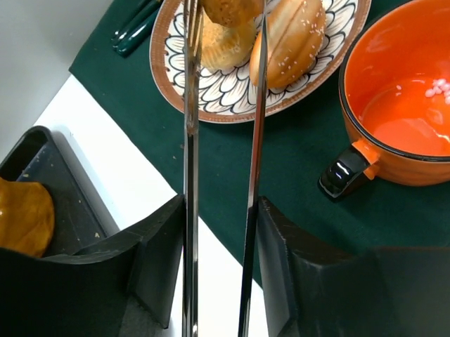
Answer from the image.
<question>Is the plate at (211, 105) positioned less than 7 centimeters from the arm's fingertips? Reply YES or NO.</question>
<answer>NO</answer>
